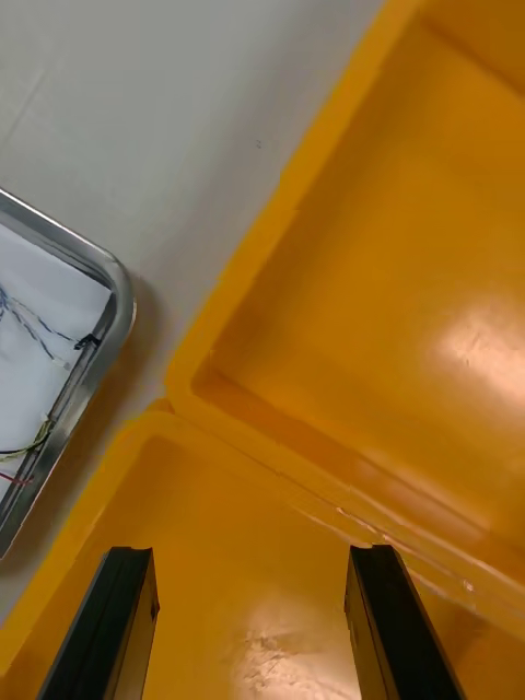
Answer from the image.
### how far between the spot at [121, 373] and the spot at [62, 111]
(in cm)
~17.8 cm

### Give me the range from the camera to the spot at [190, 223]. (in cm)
~29.3 cm

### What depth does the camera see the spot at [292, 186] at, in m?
~0.227 m

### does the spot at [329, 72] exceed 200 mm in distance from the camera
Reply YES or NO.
YES

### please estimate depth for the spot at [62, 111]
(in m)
~0.280 m

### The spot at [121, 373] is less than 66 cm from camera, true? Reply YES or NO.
YES

